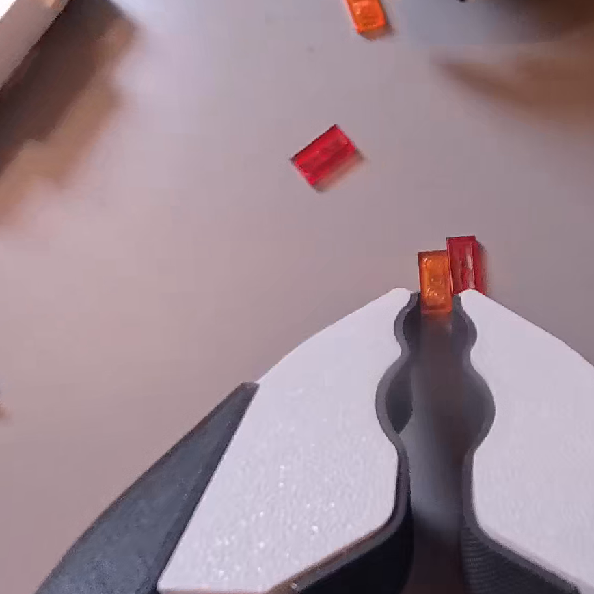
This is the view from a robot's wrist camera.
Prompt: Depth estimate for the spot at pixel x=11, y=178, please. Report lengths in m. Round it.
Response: 0.17 metres

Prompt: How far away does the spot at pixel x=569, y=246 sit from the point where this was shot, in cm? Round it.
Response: 14 centimetres

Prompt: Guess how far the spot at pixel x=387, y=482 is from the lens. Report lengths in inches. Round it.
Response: 3 inches

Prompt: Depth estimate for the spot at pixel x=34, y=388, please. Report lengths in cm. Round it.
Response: 16 centimetres

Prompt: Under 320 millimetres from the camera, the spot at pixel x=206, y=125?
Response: yep

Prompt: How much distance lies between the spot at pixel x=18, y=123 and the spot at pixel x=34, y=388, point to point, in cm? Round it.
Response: 7 centimetres

